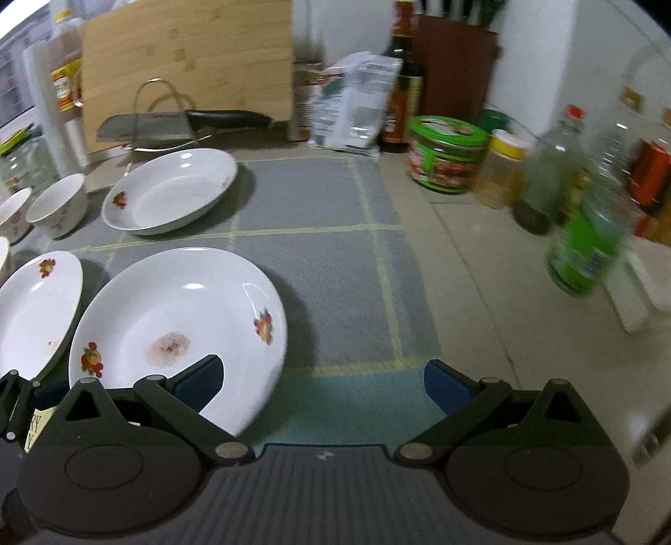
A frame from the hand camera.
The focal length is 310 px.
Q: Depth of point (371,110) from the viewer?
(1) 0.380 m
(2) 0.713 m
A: (1) 0.380 m
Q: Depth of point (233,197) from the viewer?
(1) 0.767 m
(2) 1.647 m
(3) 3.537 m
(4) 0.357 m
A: (4) 0.357 m
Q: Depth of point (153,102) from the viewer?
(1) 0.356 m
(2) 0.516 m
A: (1) 0.356 m
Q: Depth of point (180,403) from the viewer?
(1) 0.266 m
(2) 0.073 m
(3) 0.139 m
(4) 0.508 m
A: (2) 0.073 m
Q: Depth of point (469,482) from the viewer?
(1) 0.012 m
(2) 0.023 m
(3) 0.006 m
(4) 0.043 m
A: (4) 0.043 m
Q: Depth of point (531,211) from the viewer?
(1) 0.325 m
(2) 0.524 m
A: (1) 0.325 m
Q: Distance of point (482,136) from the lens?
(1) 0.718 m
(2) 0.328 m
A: (2) 0.328 m
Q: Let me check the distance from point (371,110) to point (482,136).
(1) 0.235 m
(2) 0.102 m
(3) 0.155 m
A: (3) 0.155 m
